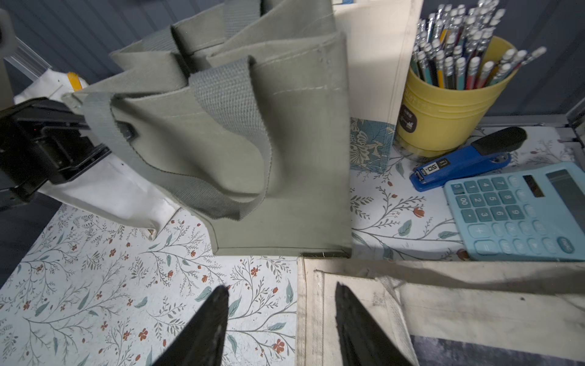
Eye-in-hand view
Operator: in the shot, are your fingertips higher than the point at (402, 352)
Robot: Yes.
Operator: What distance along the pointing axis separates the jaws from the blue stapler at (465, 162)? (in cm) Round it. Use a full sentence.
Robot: Moving straight along its axis, the tool tip reaches the level of the blue stapler at (465, 162) after 24 centimetres.
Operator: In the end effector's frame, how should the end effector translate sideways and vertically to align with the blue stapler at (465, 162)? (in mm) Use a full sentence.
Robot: To center the blue stapler at (465, 162) on the tool axis, the gripper moves 281 millimetres right and 31 millimetres down.
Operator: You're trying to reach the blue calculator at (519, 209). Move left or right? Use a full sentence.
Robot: Horizontally, the blue calculator at (519, 209) is offset from the gripper to the right.
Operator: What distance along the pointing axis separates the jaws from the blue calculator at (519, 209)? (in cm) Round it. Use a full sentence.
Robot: Moving straight along its axis, the tool tip reaches the level of the blue calculator at (519, 209) after 18 centimetres.
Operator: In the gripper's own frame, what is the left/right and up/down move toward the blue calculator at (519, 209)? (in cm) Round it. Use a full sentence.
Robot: To line the gripper up with the blue calculator at (519, 209) in its own frame, it should move 33 centimetres right and 8 centimetres down.
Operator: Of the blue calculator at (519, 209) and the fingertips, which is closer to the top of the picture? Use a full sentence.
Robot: The blue calculator at (519, 209) is closer to the top edge than the fingertips.
